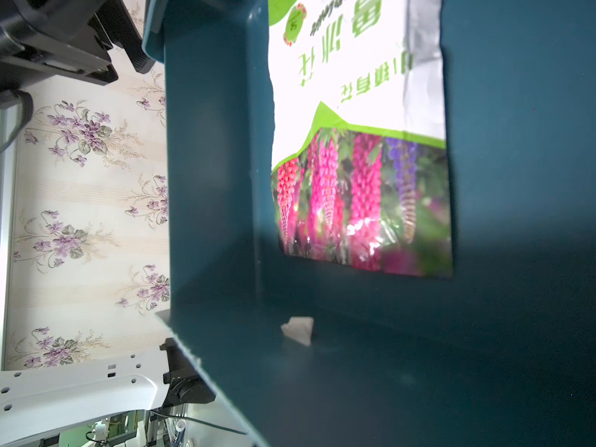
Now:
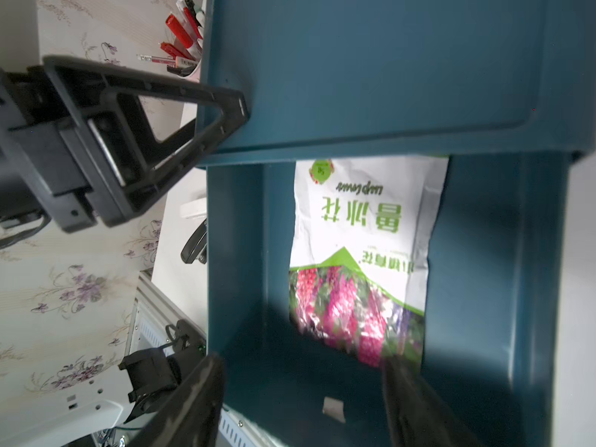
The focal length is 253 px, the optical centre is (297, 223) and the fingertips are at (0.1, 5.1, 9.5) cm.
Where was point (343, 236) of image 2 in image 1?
[319, 87]
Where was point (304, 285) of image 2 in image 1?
[285, 185]
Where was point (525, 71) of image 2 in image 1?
out of view
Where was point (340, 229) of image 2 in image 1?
[316, 80]
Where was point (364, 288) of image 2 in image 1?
[346, 142]
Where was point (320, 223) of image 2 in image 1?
[298, 92]
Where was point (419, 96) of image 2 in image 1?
out of view
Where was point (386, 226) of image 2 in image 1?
[365, 23]
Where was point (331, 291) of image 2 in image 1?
[312, 177]
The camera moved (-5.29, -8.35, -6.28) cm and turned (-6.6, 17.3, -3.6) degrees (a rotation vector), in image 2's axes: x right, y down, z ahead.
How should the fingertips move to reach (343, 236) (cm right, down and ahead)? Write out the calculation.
In image 1: (319, 87)
Lens distortion: small
Without the rotation = (319, 87) rotated by (6.6, -17.3, 3.6) degrees = (251, 44)
Disparity in y = 44 - 236 = -192 px
Pixels from centre = 44 - 223 = -179 px
Depth = (focal length * move down - pixels from centre * move ahead) / disparity = (253 * (-8.35) - (-179) * (-6.28)) / (-192) = (-2112.55 - 1124.12) / (-192) = -3236.67 / (-192) = 16.9 cm
Right of the camera = (x - centre x) * depth / focal length = (343 - 297) * 16.9 / 253 = 3.1 cm
Down from the camera = (y - centre y) * depth / focal length = (236 - 223) * 16.9 / 253 = 0.9 cm
Offset = (right, down, depth) - fingertips = (3.1, 0.9, 16.9) - (0.1, 5.1, 9.5) = (3.0, -4.2, 7.4) cm
Would closing now pinch that exact spot? no
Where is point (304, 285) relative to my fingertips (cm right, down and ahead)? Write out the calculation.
In image 1: (285, 185)
Lens distortion: small
Without the rotation = (285, 185) rotated by (6.6, -17.3, 3.6) degrees = (207, 148)
Disparity in y = 148 - 285 = -137 px
Pixels from centre = 148 - 223 = -75 px
Depth = (focal length * move down - pixels from centre * move ahead) / disparity = (253 * (-8.35) - (-75) * (-6.28)) / (-137) = (-2112.55 - 471) / (-137) = -2583.55 / (-137) = 18.9 cm
Right of the camera ~ 0.6 cm
Down from the camera ~ 4.3 cm
Offset = (right, down, depth) - fingertips = (0.6, 4.3, 18.9) - (0.1, 5.1, 9.5) = (0.5, -0.8, 9.4) cm
Would closing now pinch that exact spot? no
